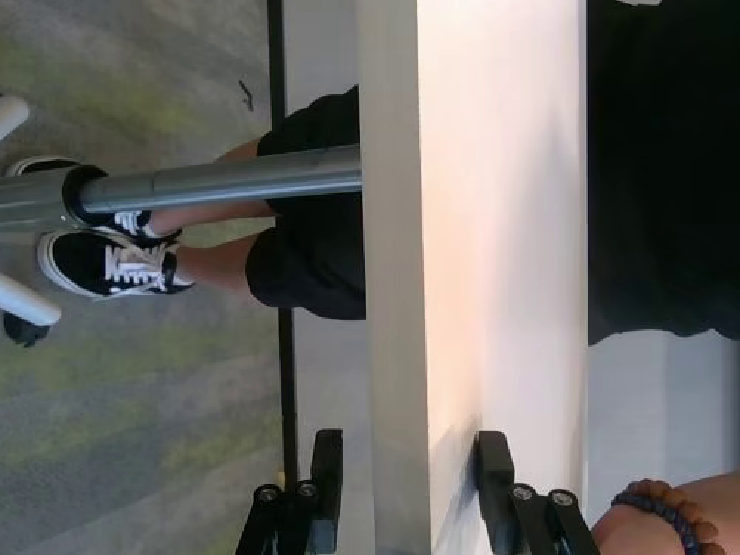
Using depth, how far is pixel column 27, row 323 from pixel column 169, row 480, in cm? Leave out the unit.
Answer: 45.4
Less than 200cm from the camera: is that where pixel column 618, row 388 is?
Answer: yes
I'm trying to figure out how much farther back pixel column 338, row 307 is than pixel column 652, row 52. Any idea, in cm? Leave out the unit.
Answer: 21.3
Need depth of pixel column 27, row 323 from the camera. [cm] Leave out the unit.
Answer: 83.6
